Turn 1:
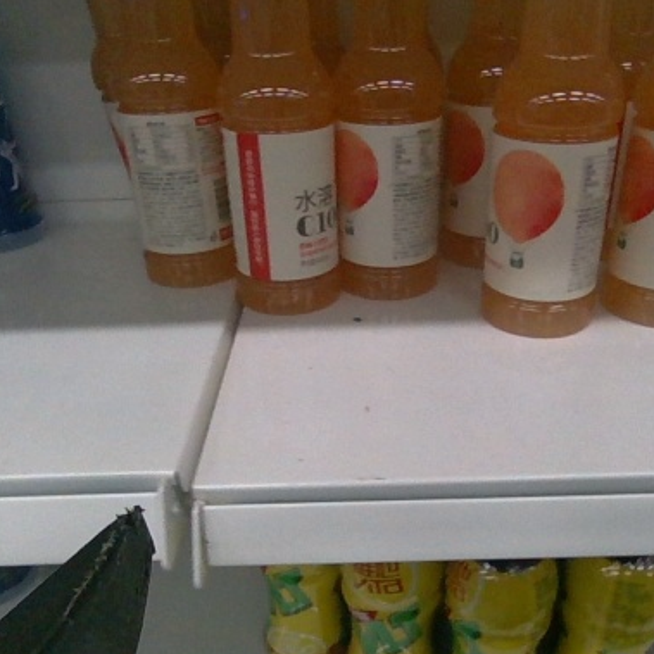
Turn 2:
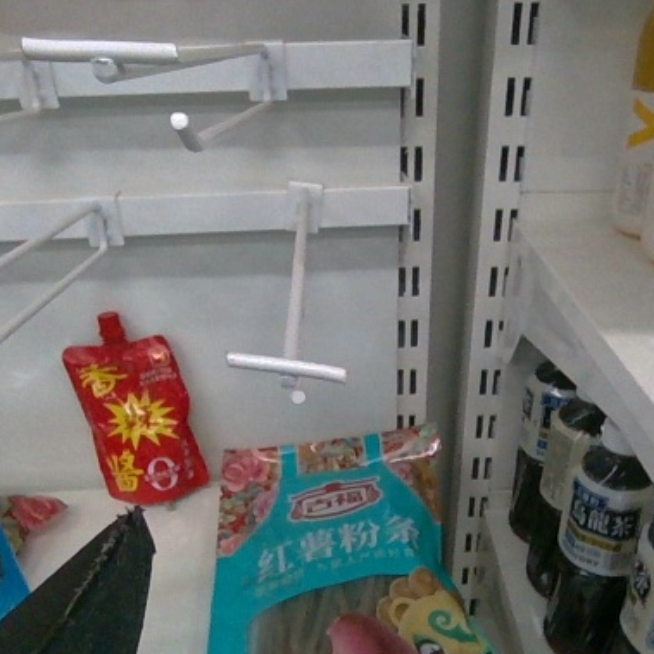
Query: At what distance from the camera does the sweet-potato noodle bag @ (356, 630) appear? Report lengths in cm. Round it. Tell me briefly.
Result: About 44 centimetres.
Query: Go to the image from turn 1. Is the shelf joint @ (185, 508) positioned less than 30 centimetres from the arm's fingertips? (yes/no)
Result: yes
